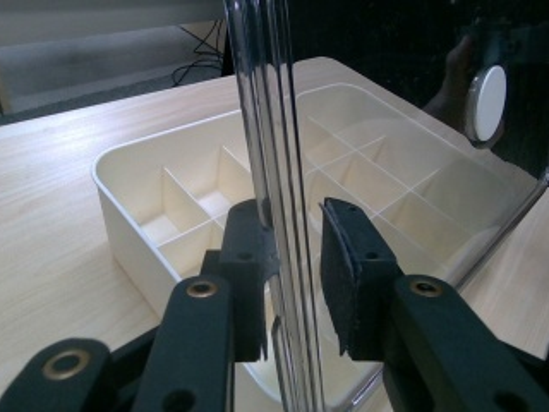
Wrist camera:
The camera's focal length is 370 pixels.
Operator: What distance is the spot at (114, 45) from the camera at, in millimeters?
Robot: Seen from the camera, the spot at (114, 45) lies at a depth of 1786mm.
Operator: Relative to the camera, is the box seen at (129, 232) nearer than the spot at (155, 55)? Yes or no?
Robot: Yes.
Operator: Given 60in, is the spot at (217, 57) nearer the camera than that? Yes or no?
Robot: No.
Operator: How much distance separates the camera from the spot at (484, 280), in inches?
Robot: Seen from the camera, the spot at (484, 280) lies at a depth of 13.8in.
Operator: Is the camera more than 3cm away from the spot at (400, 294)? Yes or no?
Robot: Yes.
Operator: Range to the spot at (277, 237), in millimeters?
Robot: Measured from the camera, the spot at (277, 237) is 88mm away.
